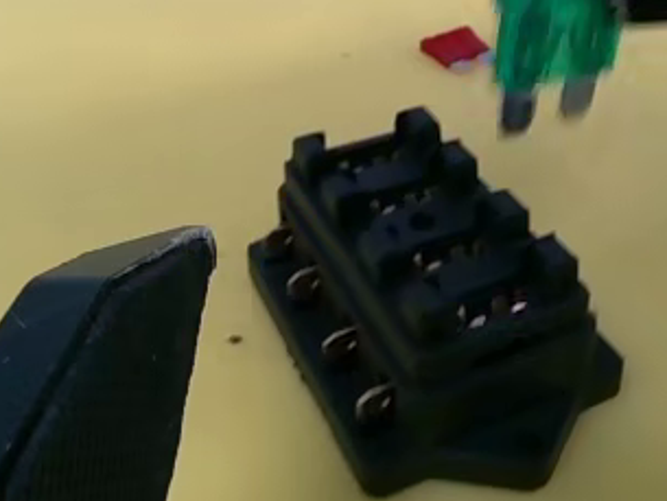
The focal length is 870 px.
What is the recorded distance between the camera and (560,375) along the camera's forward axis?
14.5 centimetres

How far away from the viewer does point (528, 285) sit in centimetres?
14.4

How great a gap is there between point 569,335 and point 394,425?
0.107 ft

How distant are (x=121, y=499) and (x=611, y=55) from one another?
0.222ft

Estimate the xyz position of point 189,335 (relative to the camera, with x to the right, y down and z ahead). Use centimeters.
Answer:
(-1.6, 0.9, 9.9)

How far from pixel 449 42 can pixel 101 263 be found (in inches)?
7.69

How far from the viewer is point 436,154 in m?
0.170

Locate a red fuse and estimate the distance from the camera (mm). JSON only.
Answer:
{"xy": [453, 49], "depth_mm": 257}

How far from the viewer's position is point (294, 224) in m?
0.170

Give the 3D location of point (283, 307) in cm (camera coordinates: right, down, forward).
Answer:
(-0.9, 1.1, 17.0)

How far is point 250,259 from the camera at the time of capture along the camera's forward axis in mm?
184

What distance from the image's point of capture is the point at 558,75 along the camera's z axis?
93 millimetres

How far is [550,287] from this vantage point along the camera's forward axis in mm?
140

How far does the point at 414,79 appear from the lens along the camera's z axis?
0.815ft

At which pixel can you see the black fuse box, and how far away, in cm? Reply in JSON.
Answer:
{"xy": [438, 309], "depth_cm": 13.4}
